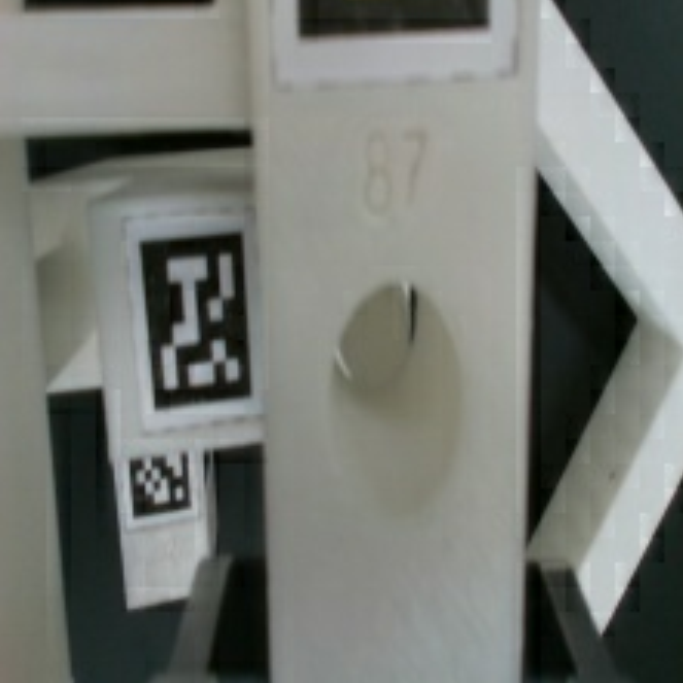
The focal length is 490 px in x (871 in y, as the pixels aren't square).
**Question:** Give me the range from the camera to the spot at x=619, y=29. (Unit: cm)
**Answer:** 19.9 centimeters

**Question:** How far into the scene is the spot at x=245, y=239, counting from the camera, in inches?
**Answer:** 4.0 inches

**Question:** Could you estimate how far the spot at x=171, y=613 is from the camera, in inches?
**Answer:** 8.7 inches

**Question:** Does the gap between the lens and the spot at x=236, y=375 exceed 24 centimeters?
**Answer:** no

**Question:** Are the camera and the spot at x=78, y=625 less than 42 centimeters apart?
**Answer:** yes

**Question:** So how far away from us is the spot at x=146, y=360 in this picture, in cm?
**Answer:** 10.2 centimeters

